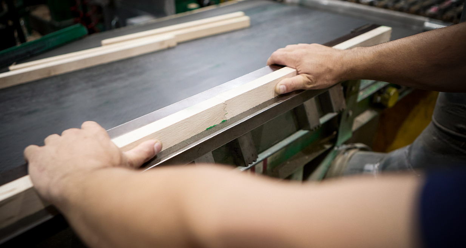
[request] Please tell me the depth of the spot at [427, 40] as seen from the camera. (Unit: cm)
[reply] roughly 59.2 cm
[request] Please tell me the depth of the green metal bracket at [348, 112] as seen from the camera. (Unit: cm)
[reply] roughly 89.8 cm
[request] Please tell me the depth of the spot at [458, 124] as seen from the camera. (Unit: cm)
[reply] roughly 74.4 cm
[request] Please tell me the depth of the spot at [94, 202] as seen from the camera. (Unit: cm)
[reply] roughly 35.5 cm
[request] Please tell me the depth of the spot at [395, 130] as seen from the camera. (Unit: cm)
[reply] roughly 127.0 cm
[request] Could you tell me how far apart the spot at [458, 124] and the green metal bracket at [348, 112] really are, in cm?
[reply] roughly 25.9 cm
